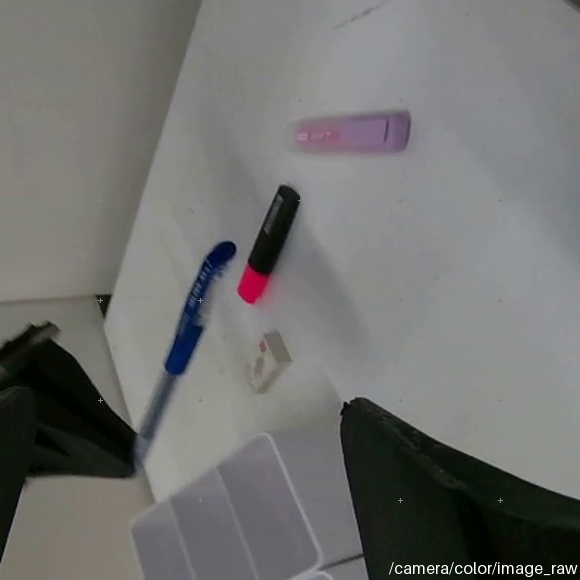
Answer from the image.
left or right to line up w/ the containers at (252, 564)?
right
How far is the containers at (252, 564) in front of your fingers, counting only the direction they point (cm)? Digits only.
4.4
